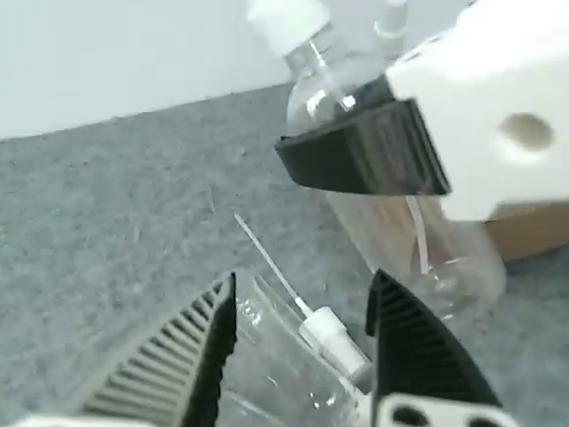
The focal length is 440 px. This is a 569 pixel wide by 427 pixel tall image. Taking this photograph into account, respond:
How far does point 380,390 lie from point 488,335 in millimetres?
223

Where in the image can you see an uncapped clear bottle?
(264, 383)

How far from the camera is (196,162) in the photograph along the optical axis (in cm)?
40.8

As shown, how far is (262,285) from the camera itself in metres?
0.303

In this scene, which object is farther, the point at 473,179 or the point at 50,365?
the point at 50,365

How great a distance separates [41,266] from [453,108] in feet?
1.073

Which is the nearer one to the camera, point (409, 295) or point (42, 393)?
point (409, 295)

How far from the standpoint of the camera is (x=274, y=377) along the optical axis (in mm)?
256

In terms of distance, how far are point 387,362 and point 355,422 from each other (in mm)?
172

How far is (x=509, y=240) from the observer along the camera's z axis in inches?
11.28

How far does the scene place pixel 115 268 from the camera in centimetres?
32.0

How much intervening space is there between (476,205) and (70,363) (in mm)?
262

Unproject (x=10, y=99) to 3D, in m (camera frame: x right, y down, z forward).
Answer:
(-0.265, -0.110, 0.429)

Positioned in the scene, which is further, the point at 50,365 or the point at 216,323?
the point at 50,365

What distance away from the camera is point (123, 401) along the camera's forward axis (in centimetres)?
7.9

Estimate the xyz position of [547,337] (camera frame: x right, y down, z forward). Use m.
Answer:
(0.159, 0.075, 0.269)

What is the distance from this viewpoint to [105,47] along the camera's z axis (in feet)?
1.403

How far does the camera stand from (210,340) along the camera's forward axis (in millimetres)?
97
